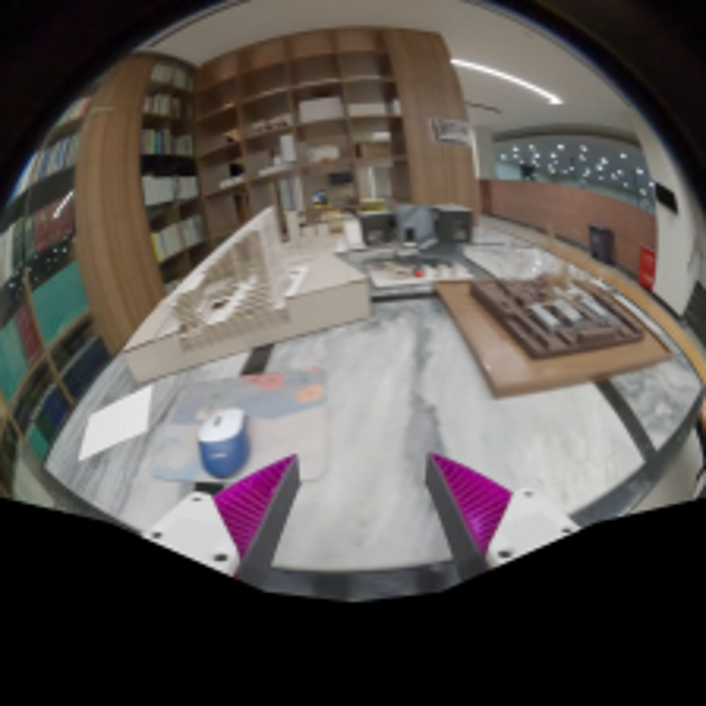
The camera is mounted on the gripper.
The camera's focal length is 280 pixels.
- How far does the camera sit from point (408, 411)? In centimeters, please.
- about 34.2 centimeters
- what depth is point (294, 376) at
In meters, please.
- about 0.430 meters
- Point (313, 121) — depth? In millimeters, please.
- about 2087 millimeters
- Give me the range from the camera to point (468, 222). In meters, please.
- about 0.626 meters
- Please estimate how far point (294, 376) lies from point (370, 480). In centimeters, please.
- about 22.1 centimeters
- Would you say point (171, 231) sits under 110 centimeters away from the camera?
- no
